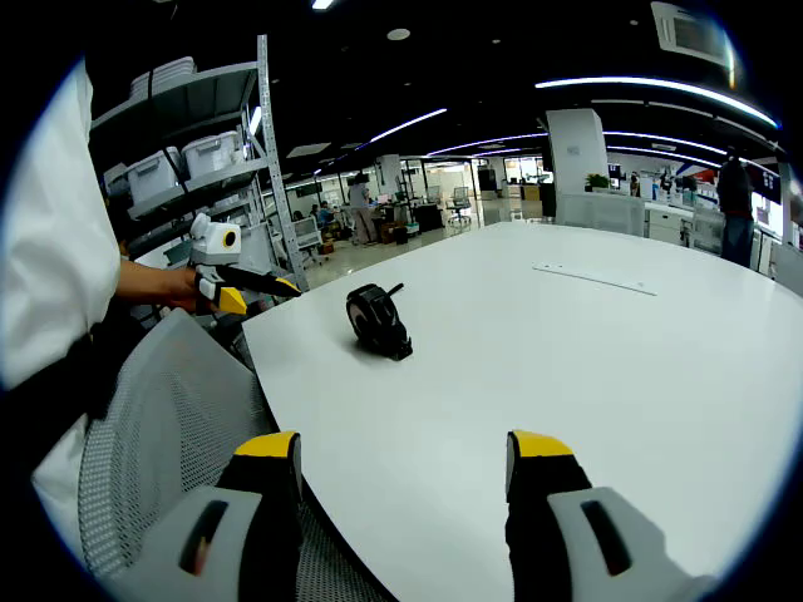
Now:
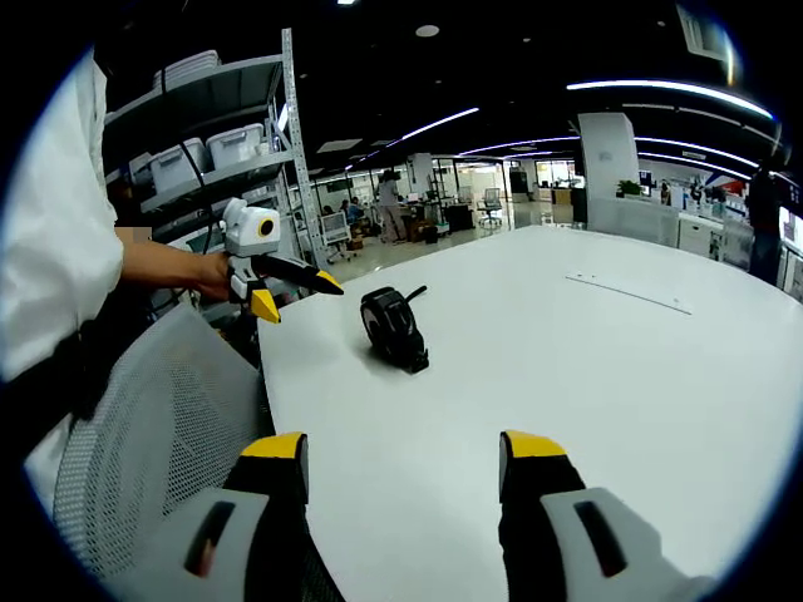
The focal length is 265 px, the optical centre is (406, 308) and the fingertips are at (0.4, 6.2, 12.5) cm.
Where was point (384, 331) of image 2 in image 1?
[370, 324]
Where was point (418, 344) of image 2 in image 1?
[402, 334]
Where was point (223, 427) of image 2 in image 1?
[227, 426]
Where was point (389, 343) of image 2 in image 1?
[376, 335]
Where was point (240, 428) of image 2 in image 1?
[242, 425]
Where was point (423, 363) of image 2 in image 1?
[408, 350]
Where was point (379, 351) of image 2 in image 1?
[366, 344]
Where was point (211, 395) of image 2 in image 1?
[211, 396]
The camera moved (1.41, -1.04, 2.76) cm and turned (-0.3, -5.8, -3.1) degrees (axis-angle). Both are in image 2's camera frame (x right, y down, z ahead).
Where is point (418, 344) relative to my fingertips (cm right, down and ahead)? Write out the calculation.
In image 1: (402, 334)
Lens distortion: small
Corrected for the turn = (402, 334) rotated by (0.3, 5.8, 3.1) degrees = (427, 333)
Shift in y = 333 − 344 = -11 px
Pixels from centre = 333 − 308 = 25 px
Depth = (focal length × move down − pixels from centre × move ahead) / shift = (265 × (-1.04) − 25 × 2.76) / (-11) = (-275.6 − 69) / (-11) = -344.6 / (-11) = 31.3 cm
Right of the camera = (x − centre x) × depth / focal length = (418 − 406) × 31.3 / 265 = 1.4 cm
Down from the camera = (y − centre y) × depth / focal length = (344 − 308) × 31.3 / 265 = 4.3 cm
From the fingertips = (right, down, depth) − fingertips = (1.4, 4.3, 31.3) − (0.4, 6.2, 12.5) = (1.0, -1.9, 18.8) cm
Is that point where the fingertips would close? no
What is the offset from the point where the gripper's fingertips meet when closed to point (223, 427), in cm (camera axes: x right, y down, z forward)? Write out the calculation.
In image 1: (227, 426)
Lens distortion: too large to triangulate
Estimated depth ≈ 20.6 cm
Right of the camera ≈ -18.8 cm
Down from the camera ≈ 12.2 cm
From the fingertips = (right, down, depth) − fingertips = (-18.8, 12.2, 20.6) − (0.4, 6.2, 12.5) = (-19.2, 6.0, 8.1) cm
Is that point where the fingertips would close? no
